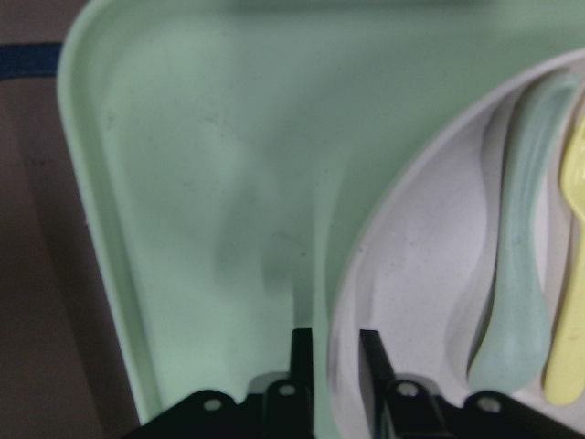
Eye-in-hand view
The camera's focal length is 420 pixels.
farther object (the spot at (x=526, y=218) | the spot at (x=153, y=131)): the spot at (x=526, y=218)
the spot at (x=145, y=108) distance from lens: 5.0 inches
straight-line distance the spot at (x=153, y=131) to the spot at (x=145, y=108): 0.3 inches
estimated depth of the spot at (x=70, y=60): 4.5 inches
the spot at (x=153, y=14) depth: 4.7 inches
